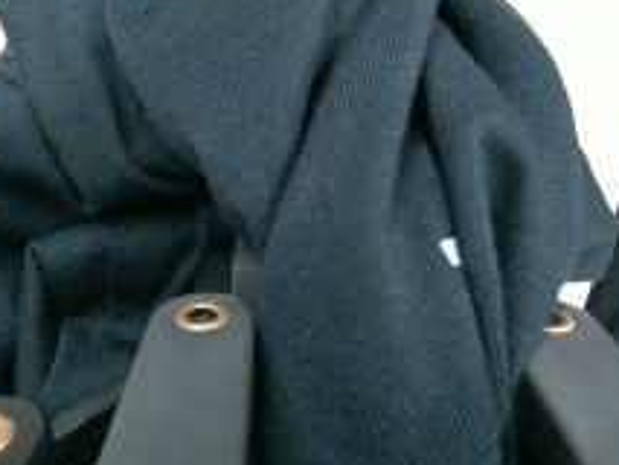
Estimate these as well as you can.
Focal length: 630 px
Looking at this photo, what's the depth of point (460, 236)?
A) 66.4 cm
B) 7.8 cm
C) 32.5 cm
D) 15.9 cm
B
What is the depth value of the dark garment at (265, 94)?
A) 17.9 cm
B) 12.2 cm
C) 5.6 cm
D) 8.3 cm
D
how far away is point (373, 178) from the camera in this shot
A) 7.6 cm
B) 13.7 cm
A
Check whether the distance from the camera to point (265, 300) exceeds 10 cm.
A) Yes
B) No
B
